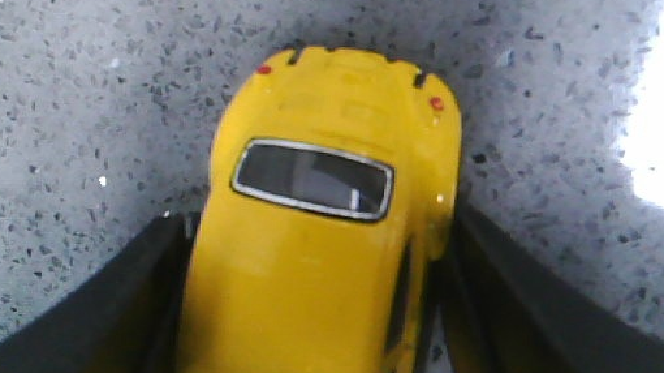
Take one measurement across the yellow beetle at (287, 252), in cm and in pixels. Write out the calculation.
Physical size ≈ 4.0 cm
Edge pixels: (197, 238), (426, 275)
Size in pixels = √((426 − 197)² + (275 − 238)²) = 232 px
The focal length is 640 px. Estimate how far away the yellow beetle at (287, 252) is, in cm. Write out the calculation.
Distance = focal length × physical size ÷ size in pixels = 640 × 4.0 ÷ 232 = 11.0 cm
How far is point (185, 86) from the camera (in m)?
0.14
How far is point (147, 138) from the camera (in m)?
0.15
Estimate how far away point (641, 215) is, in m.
0.12
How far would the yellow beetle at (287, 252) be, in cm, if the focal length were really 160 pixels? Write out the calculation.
Distance = focal length × physical size ÷ size in pixels = 160 × 4.0 ÷ 232 = 2.8 cm
